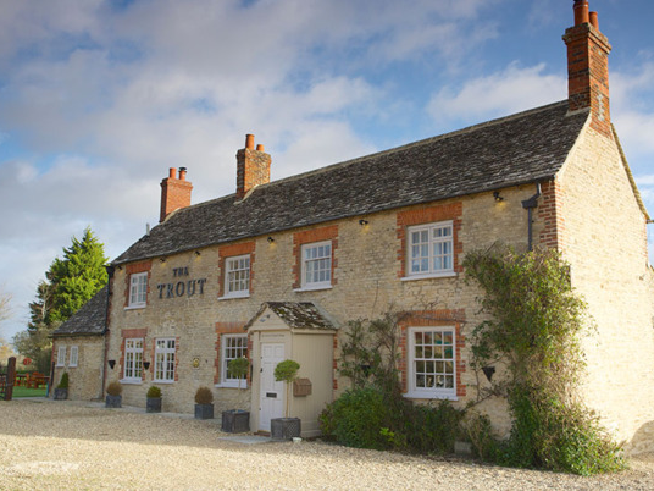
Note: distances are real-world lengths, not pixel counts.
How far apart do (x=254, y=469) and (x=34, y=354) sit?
33630 millimetres

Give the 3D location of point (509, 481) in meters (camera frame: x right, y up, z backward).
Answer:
(2.89, -3.74, -9.30)

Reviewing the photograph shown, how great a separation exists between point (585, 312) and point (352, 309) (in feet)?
17.9

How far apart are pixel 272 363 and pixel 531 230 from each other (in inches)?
274

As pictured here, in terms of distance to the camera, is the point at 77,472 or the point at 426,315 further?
the point at 426,315

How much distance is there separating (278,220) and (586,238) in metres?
8.74

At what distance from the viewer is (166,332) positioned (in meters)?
20.6

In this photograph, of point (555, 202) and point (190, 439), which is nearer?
point (555, 202)

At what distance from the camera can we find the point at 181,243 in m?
21.3

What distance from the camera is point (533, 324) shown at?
10844mm

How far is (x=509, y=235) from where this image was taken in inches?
470

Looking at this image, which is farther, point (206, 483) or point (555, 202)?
point (555, 202)

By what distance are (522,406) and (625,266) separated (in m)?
5.03

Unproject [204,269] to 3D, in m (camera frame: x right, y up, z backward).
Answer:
(-4.06, -0.79, -19.54)

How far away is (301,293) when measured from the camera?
15997 mm

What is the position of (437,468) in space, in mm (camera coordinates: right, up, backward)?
(1932, -3896, -10293)

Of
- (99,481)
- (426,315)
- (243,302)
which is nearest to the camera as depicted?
(99,481)

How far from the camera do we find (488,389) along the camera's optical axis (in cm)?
1166

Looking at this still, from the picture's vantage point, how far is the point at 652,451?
1325cm

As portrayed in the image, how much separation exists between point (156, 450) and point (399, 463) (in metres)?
4.91

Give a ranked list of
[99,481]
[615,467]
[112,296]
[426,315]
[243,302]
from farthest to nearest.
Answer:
[112,296], [243,302], [426,315], [615,467], [99,481]

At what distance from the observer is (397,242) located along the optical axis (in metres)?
13.9

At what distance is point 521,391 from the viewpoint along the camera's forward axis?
35.9 ft
